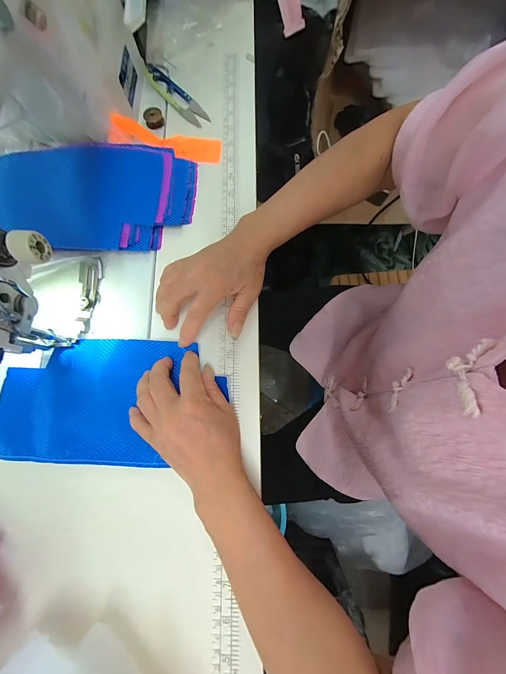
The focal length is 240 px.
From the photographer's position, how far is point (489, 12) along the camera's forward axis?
480mm

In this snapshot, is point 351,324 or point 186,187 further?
point 351,324

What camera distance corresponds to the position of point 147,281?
28.4 centimetres

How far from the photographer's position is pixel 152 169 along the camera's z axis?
29.8cm

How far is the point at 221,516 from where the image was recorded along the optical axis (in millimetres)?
179

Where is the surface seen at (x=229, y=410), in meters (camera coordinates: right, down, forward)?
(-0.021, 0.071, 0.218)

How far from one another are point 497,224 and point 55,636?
44.1 centimetres

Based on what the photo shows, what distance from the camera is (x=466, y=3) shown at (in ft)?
1.464

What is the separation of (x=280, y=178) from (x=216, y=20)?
8.63 inches

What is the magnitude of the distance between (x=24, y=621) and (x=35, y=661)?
3.3cm

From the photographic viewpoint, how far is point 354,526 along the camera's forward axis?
57.5 cm

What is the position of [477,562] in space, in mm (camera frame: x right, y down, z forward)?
(149, 151, 146)

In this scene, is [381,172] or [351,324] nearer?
[381,172]

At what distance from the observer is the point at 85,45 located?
25.2cm

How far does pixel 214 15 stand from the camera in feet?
1.230

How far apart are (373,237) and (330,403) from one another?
23.23 inches

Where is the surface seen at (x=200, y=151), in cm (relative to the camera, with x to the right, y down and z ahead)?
(-6.7, -23.8, 31.9)

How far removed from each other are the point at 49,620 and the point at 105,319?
0.860ft

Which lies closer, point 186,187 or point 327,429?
point 186,187

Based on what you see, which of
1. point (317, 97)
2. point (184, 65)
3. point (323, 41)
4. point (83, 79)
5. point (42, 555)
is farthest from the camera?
point (323, 41)

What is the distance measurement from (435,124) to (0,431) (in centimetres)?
48.4

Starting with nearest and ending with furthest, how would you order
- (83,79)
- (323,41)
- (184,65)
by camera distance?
(83,79)
(184,65)
(323,41)

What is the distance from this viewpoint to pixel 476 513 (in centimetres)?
13.6
